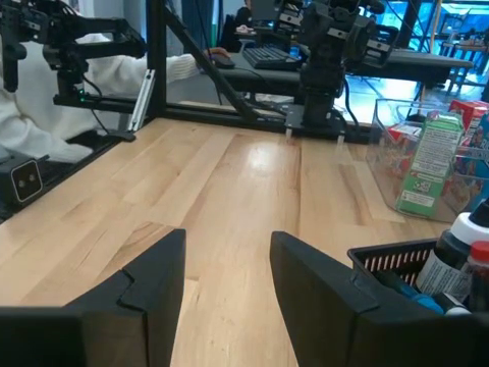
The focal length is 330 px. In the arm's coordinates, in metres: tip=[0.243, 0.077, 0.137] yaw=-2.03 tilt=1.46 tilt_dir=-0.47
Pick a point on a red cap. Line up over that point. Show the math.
Red cap: pixel (486, 250)
Spot straight below the gripper: below the image
Gap right in the image ≈ 0.188 m
Gap up in the image ≈ 0.092 m
Image right, in the arm's axes = (cos(yaw), sin(yaw)) = (cos(-2.03), sin(-2.03)) = (-0.443, -0.896)
Image up, in the arm's axes = (-sin(yaw), cos(yaw)) = (0.896, -0.443)
Move = gap right × image right + gap up × image up = 0.188 × (-0.443, -0.896) + 0.092 × (0.896, -0.443) = (-0.001, -0.209) m
Target = tip + move = (0.243, 0.077) + (-0.001, -0.209) = (0.242, -0.132) m
Distance to move = √((-0.001)² + (-0.209)²) = 0.209 m
Lined up before moving (within 0.02 m)? 0.209 ≥ 0.02, so no
